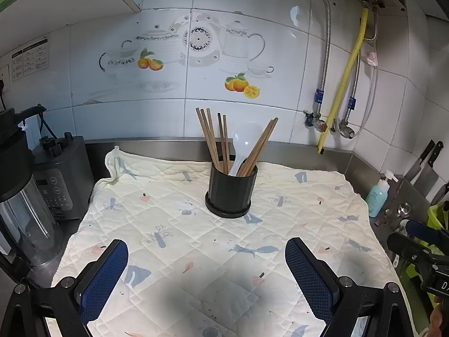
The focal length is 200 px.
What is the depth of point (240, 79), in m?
0.458
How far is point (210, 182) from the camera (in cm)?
43.8
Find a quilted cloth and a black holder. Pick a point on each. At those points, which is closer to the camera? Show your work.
Quilted cloth: at (205, 297), depth ≈ 28.1 cm
Black holder: at (229, 195), depth ≈ 41.5 cm
Compare the depths: 28.1 < 41.5
Closer: quilted cloth
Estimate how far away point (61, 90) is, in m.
0.398
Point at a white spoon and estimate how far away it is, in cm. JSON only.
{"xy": [246, 134], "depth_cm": 45.2}
